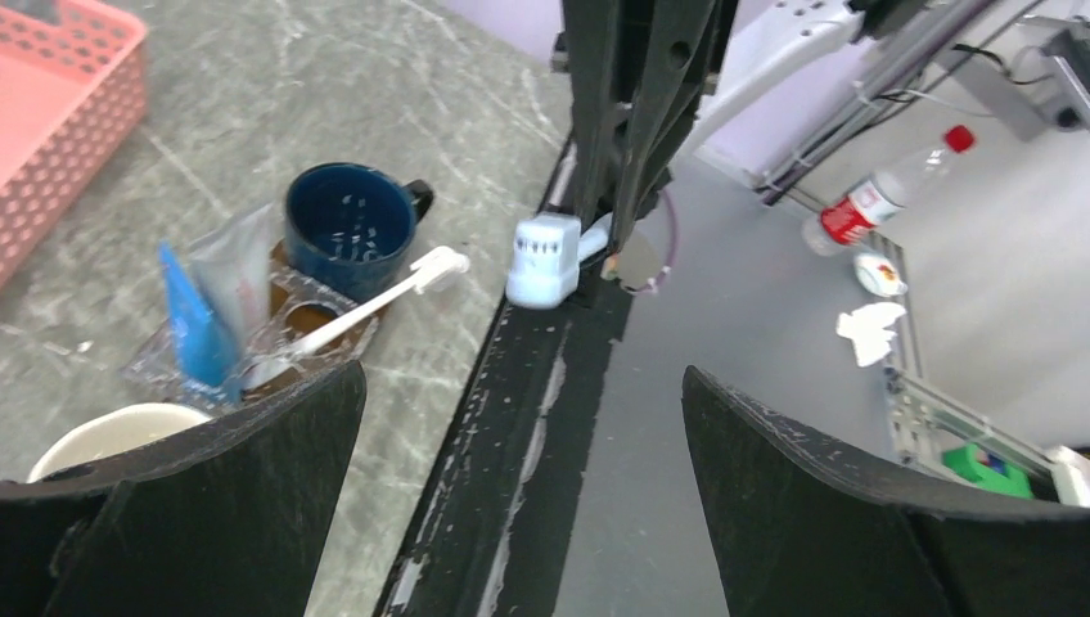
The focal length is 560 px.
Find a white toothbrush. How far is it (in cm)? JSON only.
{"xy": [444, 262], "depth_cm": 31.6}
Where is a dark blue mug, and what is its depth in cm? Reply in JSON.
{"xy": [354, 212], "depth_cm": 43.9}
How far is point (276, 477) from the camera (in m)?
0.10
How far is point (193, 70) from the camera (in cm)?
52.6
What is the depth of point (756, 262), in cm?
73.4
